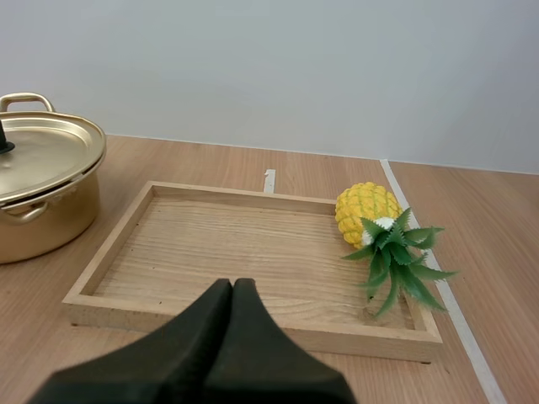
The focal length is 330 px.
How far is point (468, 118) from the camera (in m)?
0.44
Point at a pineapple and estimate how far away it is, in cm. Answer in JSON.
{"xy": [363, 210], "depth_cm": 27.5}
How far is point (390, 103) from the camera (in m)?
0.43
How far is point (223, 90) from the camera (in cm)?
43.6
